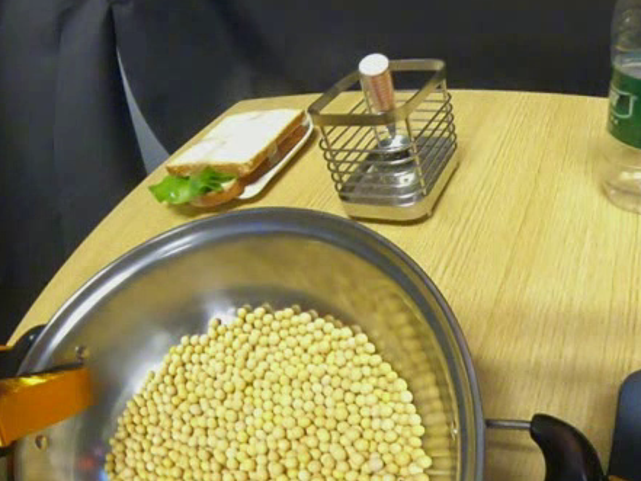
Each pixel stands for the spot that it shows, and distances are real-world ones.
The spot at (461, 378) is how far from the spot at (426, 314)? 3.6cm
Please give distance of the spot at (586, 473) from the spot at (614, 368). 12.1cm
Determine the distance from the spot at (566, 397) to the spot at (436, 260). 13.9cm
The spot at (436, 260) vs the spot at (461, 378): is the first one nearer the camera? Yes or no? No
Guess how far the spot at (566, 397) is from the lens. 19.7cm
What's the range from the camera to the spot at (426, 314)? 16.9cm
In this photo, does the spot at (586, 473) lie less than 20cm from the point the shot was taken from? Yes or no? Yes
Of the two, the spot at (596, 255) and the spot at (614, 368), which one is farther back? The spot at (596, 255)
